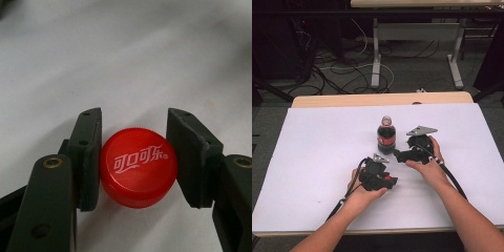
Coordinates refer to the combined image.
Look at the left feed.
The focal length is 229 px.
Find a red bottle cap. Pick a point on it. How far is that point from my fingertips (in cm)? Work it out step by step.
Where the fingertips would meet: at (139, 130), depth ≈ 11.2 cm
Red bottle cap: at (138, 169), depth ≈ 9.0 cm
Ahead = object depth − fingertip depth = 9.0 − 11.2 = -2.2 cm
Right of the fingertips ≈ -0.2 cm
Down from the fingertips ≈ 1.5 cm
Straight-line distance = √(ahead² + right² + down²) = √((-2.2)² + (-0.2)² + 1.5²) = 2.7 cm
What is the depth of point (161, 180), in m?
0.089
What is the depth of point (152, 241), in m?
0.130
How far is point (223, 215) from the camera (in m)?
0.074
